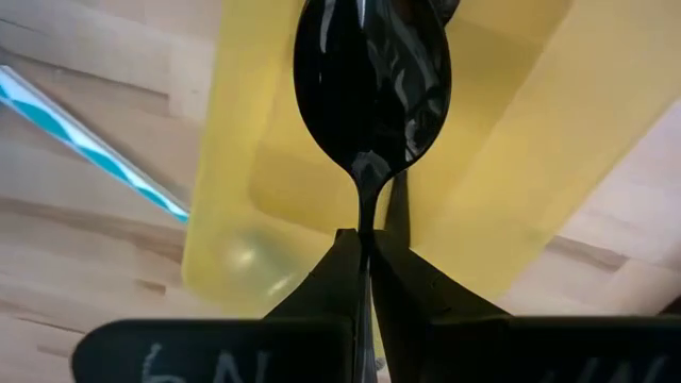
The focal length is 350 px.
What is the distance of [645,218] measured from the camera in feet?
0.621

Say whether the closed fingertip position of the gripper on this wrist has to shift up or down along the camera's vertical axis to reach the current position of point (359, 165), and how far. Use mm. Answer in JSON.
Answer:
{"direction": "up", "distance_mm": 25}

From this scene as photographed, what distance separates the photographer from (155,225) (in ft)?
0.735

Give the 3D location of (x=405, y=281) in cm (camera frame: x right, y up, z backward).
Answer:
(1.4, -1.9, -7.1)

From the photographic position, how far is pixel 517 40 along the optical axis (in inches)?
5.94

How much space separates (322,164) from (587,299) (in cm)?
19.4

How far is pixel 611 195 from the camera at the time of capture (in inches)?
7.26

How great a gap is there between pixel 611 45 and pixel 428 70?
0.114 meters

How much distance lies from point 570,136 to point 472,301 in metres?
0.148

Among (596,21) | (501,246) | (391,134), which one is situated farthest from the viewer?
(501,246)

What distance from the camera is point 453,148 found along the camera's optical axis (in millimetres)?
179

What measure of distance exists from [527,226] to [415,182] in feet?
0.236

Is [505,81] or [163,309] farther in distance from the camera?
[163,309]

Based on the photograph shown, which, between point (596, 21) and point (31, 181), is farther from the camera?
point (31, 181)

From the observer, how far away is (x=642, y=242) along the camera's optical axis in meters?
0.197

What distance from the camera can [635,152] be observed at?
17.1cm

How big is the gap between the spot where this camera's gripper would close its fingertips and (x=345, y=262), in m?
0.029

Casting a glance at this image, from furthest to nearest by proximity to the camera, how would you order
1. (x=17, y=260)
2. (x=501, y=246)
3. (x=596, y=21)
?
(x=17, y=260) → (x=501, y=246) → (x=596, y=21)

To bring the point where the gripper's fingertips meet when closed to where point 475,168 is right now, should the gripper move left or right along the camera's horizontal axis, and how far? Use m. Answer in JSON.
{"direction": "right", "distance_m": 0.062}

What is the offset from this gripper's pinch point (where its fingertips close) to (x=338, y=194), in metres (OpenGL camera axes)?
(-0.010, 0.015, -0.089)

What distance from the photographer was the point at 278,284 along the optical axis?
0.242 metres

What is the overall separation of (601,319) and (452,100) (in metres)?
0.146

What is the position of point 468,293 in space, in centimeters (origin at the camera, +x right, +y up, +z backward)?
(2.5, -2.0, -6.6)

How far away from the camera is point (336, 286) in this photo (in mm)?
69

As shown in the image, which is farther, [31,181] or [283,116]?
[31,181]

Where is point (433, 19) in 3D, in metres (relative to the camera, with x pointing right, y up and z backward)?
(0.025, 0.044, -0.090)

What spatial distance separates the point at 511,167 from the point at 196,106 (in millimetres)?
168
